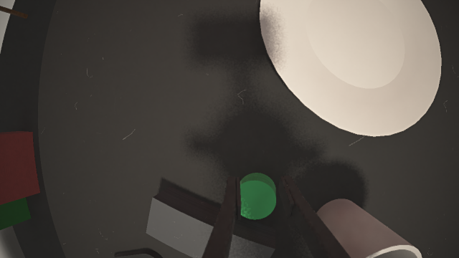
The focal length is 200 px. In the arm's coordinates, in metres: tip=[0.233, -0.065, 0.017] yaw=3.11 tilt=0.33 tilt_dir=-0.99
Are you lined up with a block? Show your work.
Block: at (196, 224)
Spot straight below the gripper: (263, 166)
Error right in the image ≈ -0.053 m
Error up in the image ≈ -0.047 m
Image right, in the arm's axes = (cos(yaw), sin(yaw)) = (cos(3.11), sin(3.11)) = (-1.000, 0.032)
Image up, in the arm's axes = (-sin(yaw), cos(yaw)) = (-0.032, -1.000)
Move = error right × image right + error up × image up = -0.053 × (-1.000, 0.032) + (-0.047) × (-0.032, -1.000) = (0.055, 0.045) m
Target = tip + move = (0.233, -0.065) + (0.055, 0.045) = (0.288, -0.020) m
Distance to move = √(0.055² + 0.045²) = 0.071 m
Lined up (within 0.02 m)? 0.071 ≥ 0.02, so no
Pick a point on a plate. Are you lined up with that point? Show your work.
Plate: at (356, 59)
Spot straight below the gripper: (263, 166)
Error right in the image ≈ 0.087 m
Error up in the image ≈ 0.098 m
Image right, in the arm's axes = (cos(yaw), sin(yaw)) = (cos(3.11), sin(3.11)) = (-1.000, 0.032)
Image up, in the arm's axes = (-sin(yaw), cos(yaw)) = (-0.032, -1.000)
Move = error right × image right + error up × image up = 0.087 × (-1.000, 0.032) + 0.098 × (-0.032, -1.000) = (-0.090, -0.095) m
Target = tip + move = (0.233, -0.065) + (-0.090, -0.095) = (0.143, -0.160) m
Distance to move = √((-0.090)² + (-0.095)²) = 0.131 m
Lined up (within 0.02 m)? 0.131 ≥ 0.02, so no
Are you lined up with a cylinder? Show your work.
Cylinder: at (257, 196)
Spot straight below the gripper: (263, 166)
Error right in the image ≈ -0.002 m
Error up in the image ≈ -0.019 m
Image right, in the arm's axes = (cos(yaw), sin(yaw)) = (cos(3.11), sin(3.11)) = (-1.000, 0.032)
Image up, in the arm's axes = (-sin(yaw), cos(yaw)) = (-0.032, -1.000)
Move = error right × image right + error up × image up = -0.002 × (-1.000, 0.032) + (-0.019) × (-0.032, -1.000) = (0.003, 0.019) m
Target = tip + move = (0.233, -0.065) + (0.003, 0.019) = (0.236, -0.046) m
Distance to move = √(0.003² + 0.019²) = 0.019 m
Lined up (within 0.02 m)? 0.019 < 0.02, so yes
